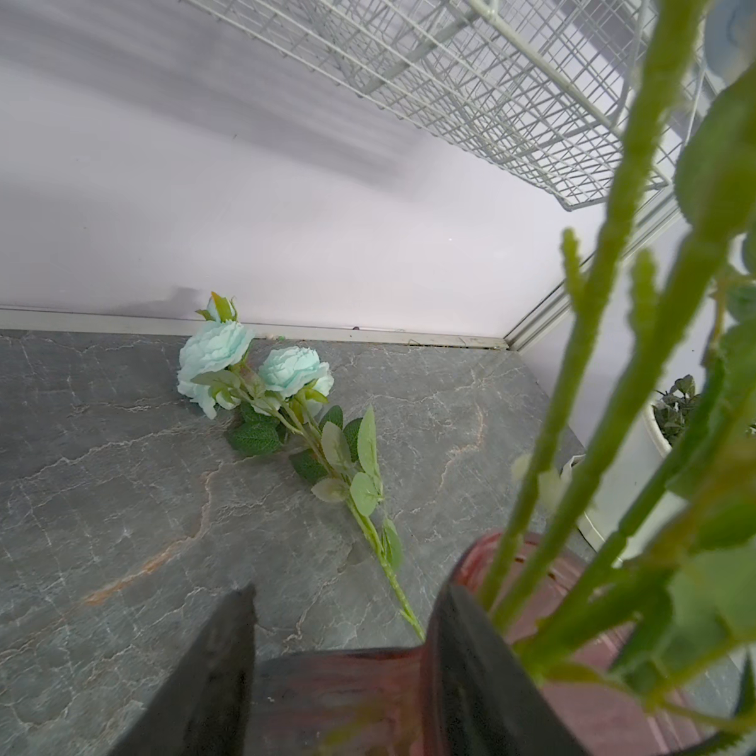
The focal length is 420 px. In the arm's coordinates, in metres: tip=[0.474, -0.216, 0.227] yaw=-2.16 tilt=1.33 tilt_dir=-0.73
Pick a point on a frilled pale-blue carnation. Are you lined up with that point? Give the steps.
Frilled pale-blue carnation: pixel (292, 366)
Going straight down, the gripper lands at: (140, 752)
Error right in the image ≈ 0.034 m
Error up in the image ≈ 0.227 m
Image right, in the arm's axes = (cos(yaw), sin(yaw)) = (cos(-2.16), sin(-2.16)) = (-0.556, -0.831)
Image up, in the arm's axes = (-sin(yaw), cos(yaw)) = (0.831, -0.556)
Move = error right × image right + error up × image up = 0.034 × (-0.556, -0.831) + 0.227 × (0.831, -0.556) = (0.170, -0.154) m
Target = tip + move = (0.474, -0.216) + (0.170, -0.154) = (0.644, -0.370) m
Length of the move = √(0.170² + (-0.154)²) = 0.229 m
Lined up (within 0.02 m)? 0.229 ≥ 0.02, so no
